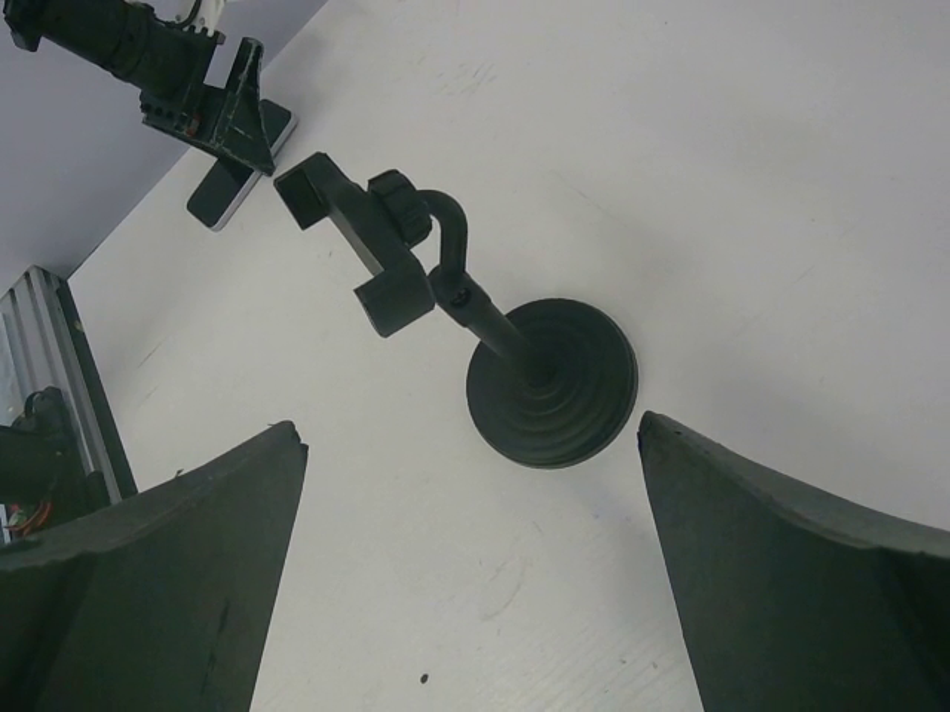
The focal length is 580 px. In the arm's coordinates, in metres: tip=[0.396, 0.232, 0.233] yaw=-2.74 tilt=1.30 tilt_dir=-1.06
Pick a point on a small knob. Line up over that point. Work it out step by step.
Small knob: pixel (391, 186)
Spot straight below the gripper: (625, 527)
Error right in the image: about -0.033 m
Error up in the image: about 0.094 m
Image right, in the arm's axes = (cos(yaw), sin(yaw)) = (cos(-2.74), sin(-2.74)) = (-0.920, -0.391)
Image up, in the arm's axes = (-sin(yaw), cos(yaw)) = (0.391, -0.920)
Move = error right * image right + error up * image up = -0.033 * (-0.920, -0.391) + 0.094 * (0.391, -0.920) = (0.067, -0.074) m
Target = tip + move = (0.396, 0.232) + (0.067, -0.074) = (0.463, 0.158) m
Length of the move = sqrt(0.067^2 + (-0.074)^2) = 0.100 m
Lined up before the move (within 0.02 m)? 0.100 >= 0.02, so no
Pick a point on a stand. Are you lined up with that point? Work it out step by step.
Stand: pixel (552, 371)
Spot straight below the gripper: (625, 527)
Error right in the image: about -0.031 m
Error up in the image: about 0.094 m
Image right, in the arm's axes = (cos(yaw), sin(yaw)) = (cos(-2.74), sin(-2.74)) = (-0.920, -0.391)
Image up, in the arm's axes = (-sin(yaw), cos(yaw)) = (0.391, -0.920)
Move = error right * image right + error up * image up = -0.031 * (-0.920, -0.391) + 0.094 * (0.391, -0.920) = (0.065, -0.074) m
Target = tip + move = (0.396, 0.232) + (0.065, -0.074) = (0.461, 0.158) m
Length of the move = sqrt(0.065^2 + (-0.074)^2) = 0.098 m
Lined up (within 0.02 m)? 0.098 >= 0.02, so no
